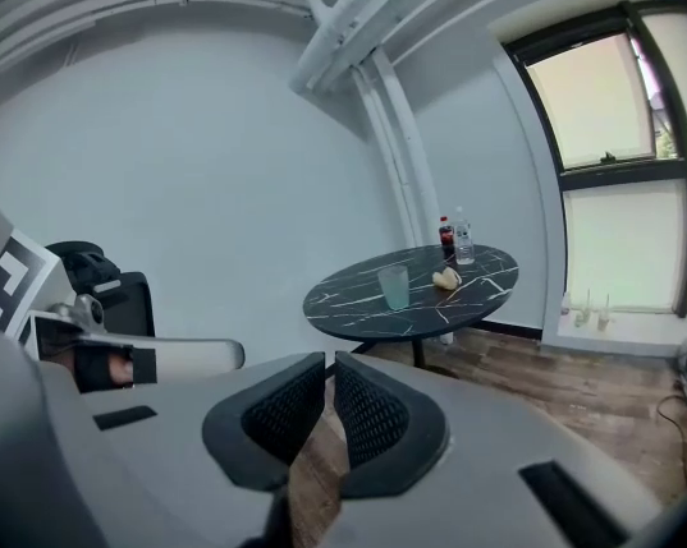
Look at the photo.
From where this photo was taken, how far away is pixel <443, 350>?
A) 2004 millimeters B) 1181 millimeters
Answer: B
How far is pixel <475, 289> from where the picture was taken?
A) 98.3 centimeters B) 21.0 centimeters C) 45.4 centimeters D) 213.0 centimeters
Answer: C
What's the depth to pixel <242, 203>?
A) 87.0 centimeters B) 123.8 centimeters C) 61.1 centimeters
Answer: A
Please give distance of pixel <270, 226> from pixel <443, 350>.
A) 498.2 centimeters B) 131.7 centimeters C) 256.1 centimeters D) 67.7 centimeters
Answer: B
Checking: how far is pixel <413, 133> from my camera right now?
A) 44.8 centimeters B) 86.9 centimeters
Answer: B
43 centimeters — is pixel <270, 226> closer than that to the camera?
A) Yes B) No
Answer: B
